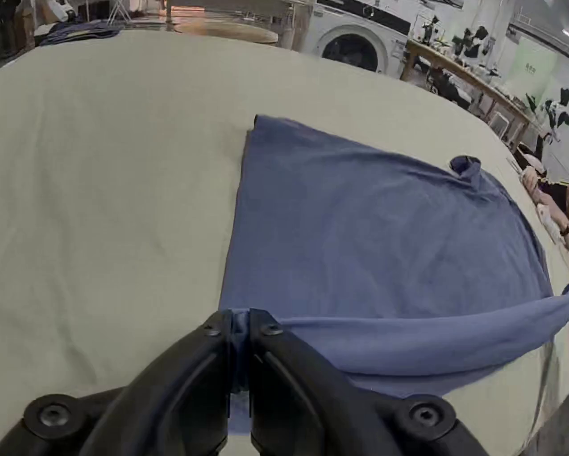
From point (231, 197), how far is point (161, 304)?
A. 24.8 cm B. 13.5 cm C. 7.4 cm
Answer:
B.
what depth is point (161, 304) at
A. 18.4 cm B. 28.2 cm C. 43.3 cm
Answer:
A.
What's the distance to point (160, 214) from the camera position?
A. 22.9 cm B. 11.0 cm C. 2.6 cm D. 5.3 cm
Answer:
A.
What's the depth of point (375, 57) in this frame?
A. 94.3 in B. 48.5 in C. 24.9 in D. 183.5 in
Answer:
B.
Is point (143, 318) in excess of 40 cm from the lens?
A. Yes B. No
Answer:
B.
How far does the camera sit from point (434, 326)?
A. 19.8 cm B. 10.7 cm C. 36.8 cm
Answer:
A.
